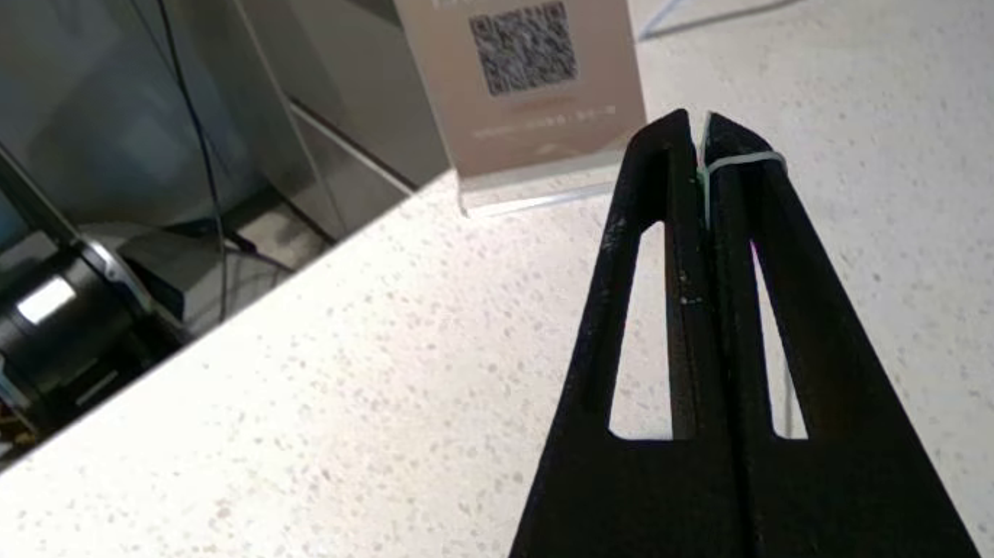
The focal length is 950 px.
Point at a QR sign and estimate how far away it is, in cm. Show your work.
Pixel: (514, 34)
Opposite edges: (478, 58), (572, 40)
Size in pixels = √((572 - 478)² + (58 - 40)²) = 96 px
Actual size ≈ 4.2 cm
Depth = focal length × actual size / size in pixels = 950 × 4.2 / 96 = 41.6 cm
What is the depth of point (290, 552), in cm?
33.2
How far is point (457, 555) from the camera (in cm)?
32.2
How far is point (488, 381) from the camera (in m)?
0.373
